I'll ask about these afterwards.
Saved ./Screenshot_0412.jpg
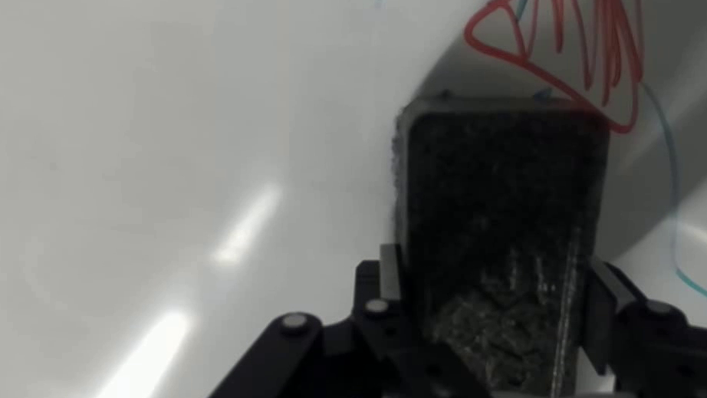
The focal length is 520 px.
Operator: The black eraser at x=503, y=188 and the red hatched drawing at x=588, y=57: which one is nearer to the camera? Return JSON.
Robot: {"value": "black eraser"}
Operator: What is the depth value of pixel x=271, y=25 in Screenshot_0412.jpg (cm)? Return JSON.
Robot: {"value_cm": 15.6}
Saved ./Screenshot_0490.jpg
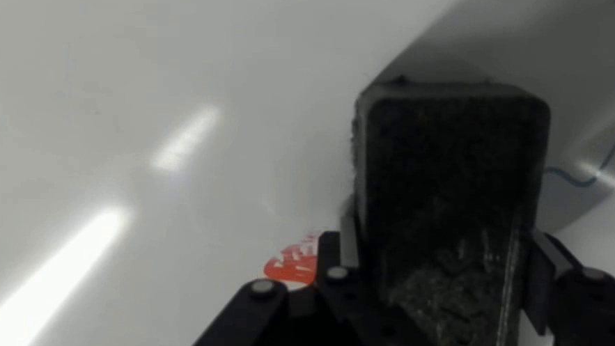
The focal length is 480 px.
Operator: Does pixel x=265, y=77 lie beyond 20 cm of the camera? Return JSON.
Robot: {"value": false}
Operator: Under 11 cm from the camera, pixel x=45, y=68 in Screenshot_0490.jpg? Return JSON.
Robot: {"value": false}
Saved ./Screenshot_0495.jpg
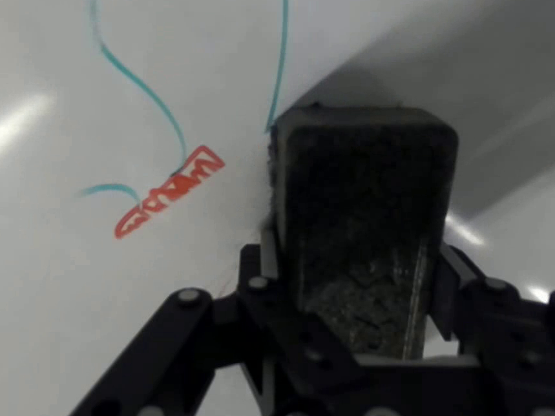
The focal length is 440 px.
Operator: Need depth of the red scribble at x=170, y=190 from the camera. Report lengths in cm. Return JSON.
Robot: {"value_cm": 14.9}
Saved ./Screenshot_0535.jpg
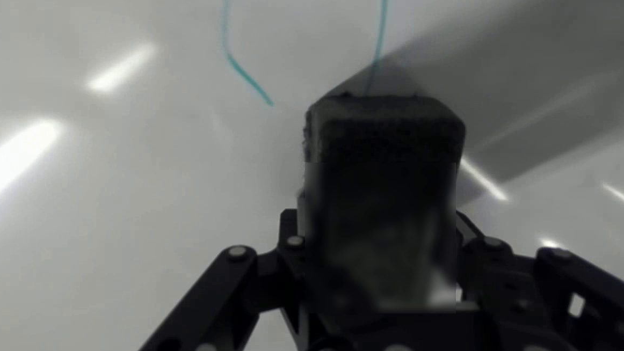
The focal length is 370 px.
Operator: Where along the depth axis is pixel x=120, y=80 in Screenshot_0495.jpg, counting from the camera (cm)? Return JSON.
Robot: {"value_cm": 13.1}
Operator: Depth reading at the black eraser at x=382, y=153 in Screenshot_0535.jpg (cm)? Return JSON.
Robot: {"value_cm": 12.3}
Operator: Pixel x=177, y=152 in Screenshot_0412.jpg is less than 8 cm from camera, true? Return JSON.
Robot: {"value": false}
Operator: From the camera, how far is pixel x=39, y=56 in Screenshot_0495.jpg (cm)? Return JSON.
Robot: {"value_cm": 12.4}
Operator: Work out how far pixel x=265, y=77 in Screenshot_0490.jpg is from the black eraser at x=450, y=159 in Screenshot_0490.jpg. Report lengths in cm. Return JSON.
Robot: {"value_cm": 6.3}
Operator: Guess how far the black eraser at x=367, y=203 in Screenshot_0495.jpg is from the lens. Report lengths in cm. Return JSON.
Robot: {"value_cm": 12.9}
